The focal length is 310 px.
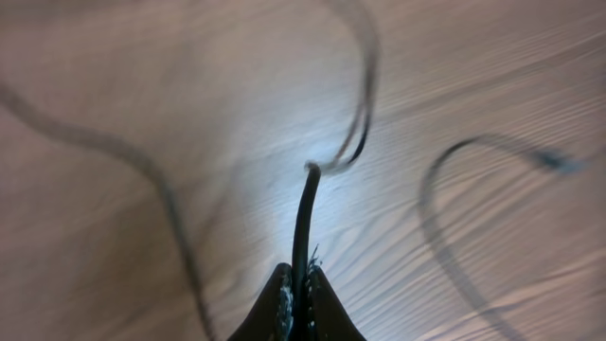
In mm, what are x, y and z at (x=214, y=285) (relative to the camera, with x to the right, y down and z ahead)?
(-75, 96, 258)

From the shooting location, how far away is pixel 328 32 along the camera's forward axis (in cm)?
29.2

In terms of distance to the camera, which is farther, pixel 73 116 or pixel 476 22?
pixel 476 22

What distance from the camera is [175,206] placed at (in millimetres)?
257

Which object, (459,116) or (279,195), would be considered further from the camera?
(459,116)

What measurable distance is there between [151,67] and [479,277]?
36.2cm

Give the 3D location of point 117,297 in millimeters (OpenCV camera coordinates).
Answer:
(-149, 102, 244)

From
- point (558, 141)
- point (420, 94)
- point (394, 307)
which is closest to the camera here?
point (394, 307)

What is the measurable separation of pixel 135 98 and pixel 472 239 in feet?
1.107

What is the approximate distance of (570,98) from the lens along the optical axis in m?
0.337

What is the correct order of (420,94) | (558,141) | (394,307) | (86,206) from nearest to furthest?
(86,206) < (394,307) < (420,94) < (558,141)

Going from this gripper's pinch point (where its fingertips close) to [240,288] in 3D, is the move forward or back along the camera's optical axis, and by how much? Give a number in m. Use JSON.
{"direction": "forward", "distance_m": 0.167}

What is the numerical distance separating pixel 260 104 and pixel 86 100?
5.60 inches

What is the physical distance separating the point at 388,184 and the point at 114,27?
10.94 inches

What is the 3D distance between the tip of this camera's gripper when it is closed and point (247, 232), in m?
0.178

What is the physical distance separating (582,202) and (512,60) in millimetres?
172

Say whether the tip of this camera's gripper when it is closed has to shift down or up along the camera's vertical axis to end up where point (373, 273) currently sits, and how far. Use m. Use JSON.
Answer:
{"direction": "down", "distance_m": 0.061}

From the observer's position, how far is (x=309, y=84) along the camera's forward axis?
28.5cm

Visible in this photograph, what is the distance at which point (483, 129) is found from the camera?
1.033 ft

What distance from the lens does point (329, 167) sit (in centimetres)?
28.3

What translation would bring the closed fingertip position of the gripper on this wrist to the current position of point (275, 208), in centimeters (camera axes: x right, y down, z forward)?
(-2.5, 0.0, 17.6)

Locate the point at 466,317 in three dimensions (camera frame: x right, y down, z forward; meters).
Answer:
(0.158, 0.143, 0.297)

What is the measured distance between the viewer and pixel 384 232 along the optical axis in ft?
0.945

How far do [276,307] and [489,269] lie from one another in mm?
313

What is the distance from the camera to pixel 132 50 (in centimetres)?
25.9

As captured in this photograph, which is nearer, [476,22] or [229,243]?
[229,243]

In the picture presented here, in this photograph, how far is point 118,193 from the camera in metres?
0.250
